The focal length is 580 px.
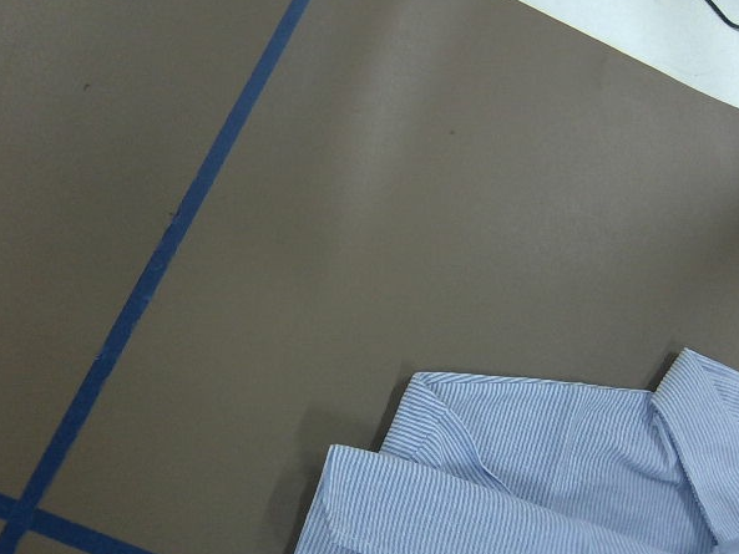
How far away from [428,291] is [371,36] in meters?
0.168

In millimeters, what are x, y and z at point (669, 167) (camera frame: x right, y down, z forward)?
(201, -73, 388)

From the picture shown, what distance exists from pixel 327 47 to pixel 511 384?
23.1cm

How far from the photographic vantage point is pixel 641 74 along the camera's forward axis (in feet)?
1.325

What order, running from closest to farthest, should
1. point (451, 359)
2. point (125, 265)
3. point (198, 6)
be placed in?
1. point (125, 265)
2. point (451, 359)
3. point (198, 6)

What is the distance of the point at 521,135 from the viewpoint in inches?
14.65

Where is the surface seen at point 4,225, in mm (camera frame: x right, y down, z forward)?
(-187, -26, 298)

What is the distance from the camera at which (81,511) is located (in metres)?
0.271

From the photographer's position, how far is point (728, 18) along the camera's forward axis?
573mm

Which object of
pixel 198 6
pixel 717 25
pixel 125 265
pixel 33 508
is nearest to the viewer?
pixel 33 508

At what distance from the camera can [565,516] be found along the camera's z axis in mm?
309

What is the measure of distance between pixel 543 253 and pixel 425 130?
10.5 centimetres

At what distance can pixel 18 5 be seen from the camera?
1.079ft

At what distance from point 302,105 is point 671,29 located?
41.1 cm

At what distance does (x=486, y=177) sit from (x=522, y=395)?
0.134 metres

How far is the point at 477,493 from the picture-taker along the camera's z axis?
29.3 centimetres

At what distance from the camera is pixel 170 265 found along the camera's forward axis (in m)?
0.308

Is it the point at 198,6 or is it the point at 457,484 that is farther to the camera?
the point at 198,6

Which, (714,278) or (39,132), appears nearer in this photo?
(39,132)

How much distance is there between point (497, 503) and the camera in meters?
0.292

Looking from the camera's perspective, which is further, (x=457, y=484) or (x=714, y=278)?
(x=714, y=278)

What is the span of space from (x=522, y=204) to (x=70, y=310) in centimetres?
26.2

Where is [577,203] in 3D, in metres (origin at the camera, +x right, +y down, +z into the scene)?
(0.132, -0.046, 0.367)
